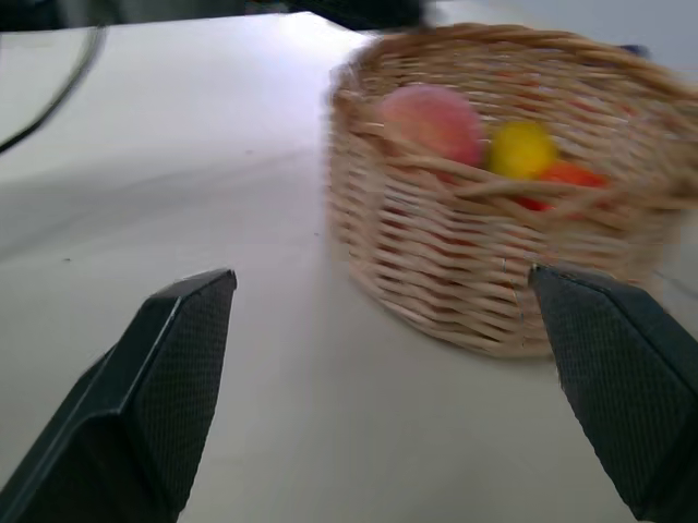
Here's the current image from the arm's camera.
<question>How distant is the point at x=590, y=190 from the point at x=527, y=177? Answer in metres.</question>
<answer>Best guess: 0.124 metres.</answer>
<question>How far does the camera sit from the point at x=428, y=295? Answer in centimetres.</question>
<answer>20.1 centimetres, roughly.</answer>
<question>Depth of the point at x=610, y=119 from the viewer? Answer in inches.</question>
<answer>Looks like 10.8 inches.</answer>
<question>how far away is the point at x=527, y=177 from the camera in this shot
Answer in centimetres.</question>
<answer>It's 26.5 centimetres away.</answer>
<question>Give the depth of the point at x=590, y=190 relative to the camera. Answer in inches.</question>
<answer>It's roughly 5.8 inches from the lens.</answer>
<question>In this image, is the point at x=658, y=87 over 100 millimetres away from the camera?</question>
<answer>yep</answer>
